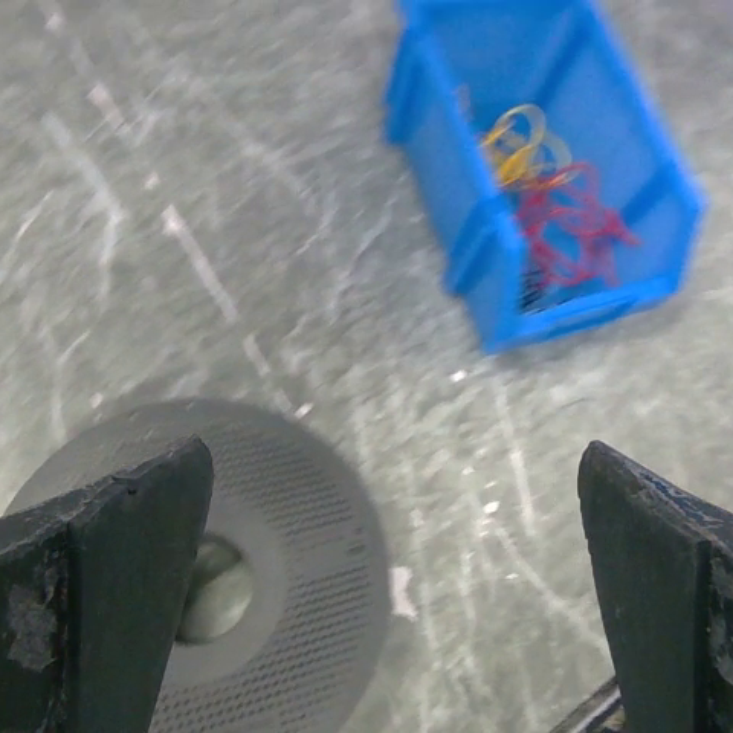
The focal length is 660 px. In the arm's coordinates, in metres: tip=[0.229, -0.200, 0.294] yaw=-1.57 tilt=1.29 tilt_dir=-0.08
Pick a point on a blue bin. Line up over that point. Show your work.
Blue bin: pixel (495, 54)
Going straight down, the gripper lands at: (306, 558)
Gap right in the image ≈ 0.116 m
Gap up in the image ≈ 0.379 m
Image right, in the arm's axes = (cos(yaw), sin(yaw)) = (cos(-1.57), sin(-1.57)) = (0.001, -1.000)
Image up, in the arm's axes = (-sin(yaw), cos(yaw)) = (1.000, 0.001)
Move = gap right * image right + gap up * image up = 0.116 * (0.001, -1.000) + 0.379 * (1.000, 0.001) = (0.379, -0.116) m
Target = tip + move = (0.229, -0.200) + (0.379, -0.116) = (0.608, -0.316) m
Length of the move = sqrt(0.379^2 + (-0.116)^2) = 0.396 m
Lined up before moving (within 0.02 m)? 0.396 >= 0.02, so no
